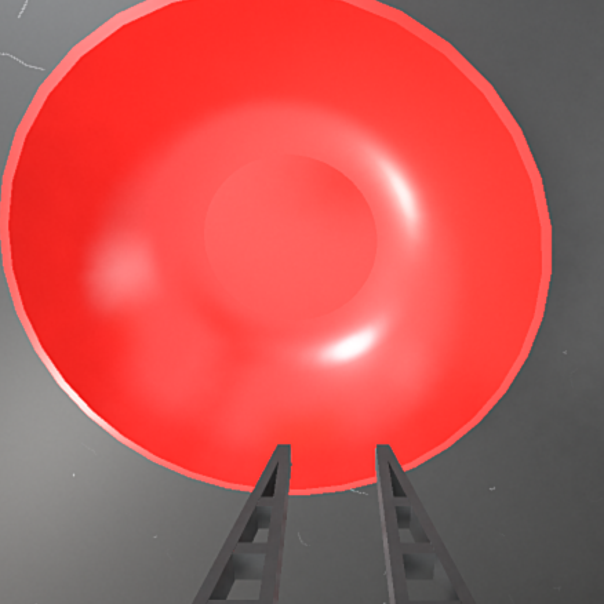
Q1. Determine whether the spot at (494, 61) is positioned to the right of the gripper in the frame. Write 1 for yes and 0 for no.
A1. 1

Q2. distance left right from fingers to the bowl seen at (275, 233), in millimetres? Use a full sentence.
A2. Measured left/right from the fingertips, the bowl seen at (275, 233) sits 26 mm left.

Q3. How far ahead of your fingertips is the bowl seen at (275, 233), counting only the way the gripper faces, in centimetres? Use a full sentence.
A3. The remaining forward travel before the fingers are even with the bowl seen at (275, 233) is 12.4 cm.

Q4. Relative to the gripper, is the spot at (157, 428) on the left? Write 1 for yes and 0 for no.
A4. 1

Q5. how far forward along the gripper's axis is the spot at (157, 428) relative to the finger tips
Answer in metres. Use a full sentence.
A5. The forward distance from the fingertips along the gripper's pointing direction to the spot at (157, 428) is 0.081 m.

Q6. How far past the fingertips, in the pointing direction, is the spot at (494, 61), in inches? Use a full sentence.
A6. Projected onto the approach axis, the distance from the fingertips to the spot at (494, 61) comes to 4.9 in.

